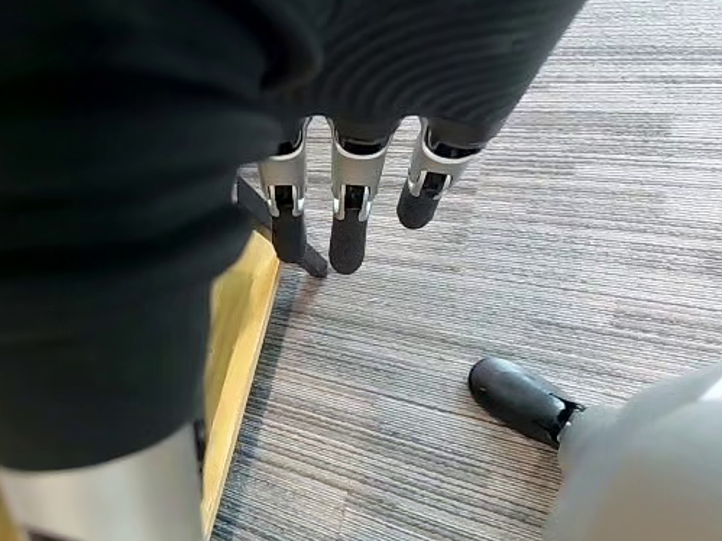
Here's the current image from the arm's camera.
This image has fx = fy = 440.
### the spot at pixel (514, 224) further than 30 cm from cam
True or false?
true

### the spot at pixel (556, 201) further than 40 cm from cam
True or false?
true

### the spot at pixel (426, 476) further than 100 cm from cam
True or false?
false

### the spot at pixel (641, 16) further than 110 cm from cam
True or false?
false

